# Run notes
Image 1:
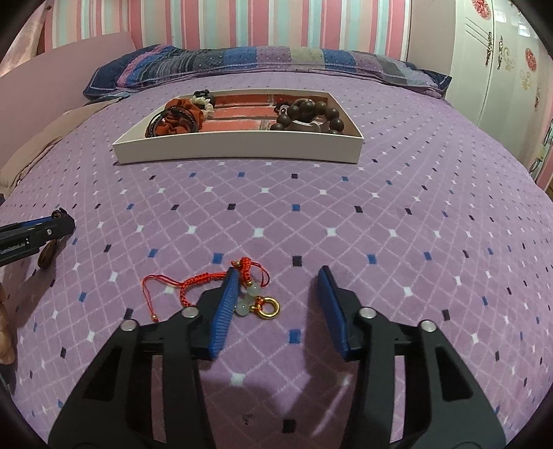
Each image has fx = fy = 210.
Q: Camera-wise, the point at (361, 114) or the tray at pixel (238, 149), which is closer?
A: The nearer one is the tray at pixel (238, 149).
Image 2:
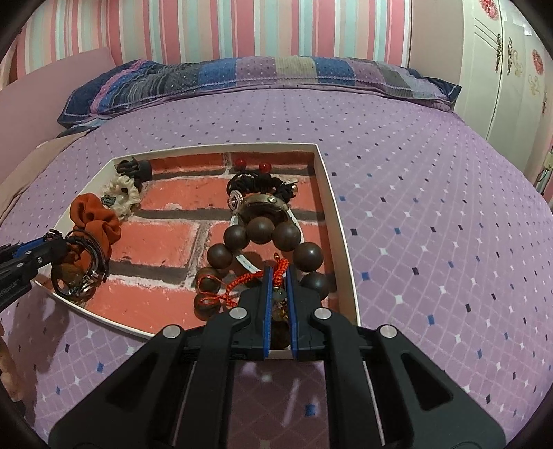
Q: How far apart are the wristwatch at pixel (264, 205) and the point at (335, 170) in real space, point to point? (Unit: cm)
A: About 15.2 cm.
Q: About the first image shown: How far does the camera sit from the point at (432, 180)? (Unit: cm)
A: It's about 22.0 cm away.
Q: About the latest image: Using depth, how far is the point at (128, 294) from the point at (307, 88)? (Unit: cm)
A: Around 85.8 cm.
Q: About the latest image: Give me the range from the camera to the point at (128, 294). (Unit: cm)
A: It's about 14.7 cm away.
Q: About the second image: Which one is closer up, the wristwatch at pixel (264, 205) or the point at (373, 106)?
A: The wristwatch at pixel (264, 205), it seems.
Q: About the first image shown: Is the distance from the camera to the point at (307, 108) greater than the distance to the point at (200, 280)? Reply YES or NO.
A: YES.
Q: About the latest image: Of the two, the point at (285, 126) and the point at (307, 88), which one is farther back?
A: The point at (307, 88) sits farther back.
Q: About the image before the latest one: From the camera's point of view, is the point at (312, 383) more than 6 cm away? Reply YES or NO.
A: YES.
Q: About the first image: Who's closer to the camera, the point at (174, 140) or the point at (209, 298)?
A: The point at (209, 298) is closer.
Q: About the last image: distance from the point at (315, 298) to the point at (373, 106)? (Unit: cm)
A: It comes to 72.6 cm.
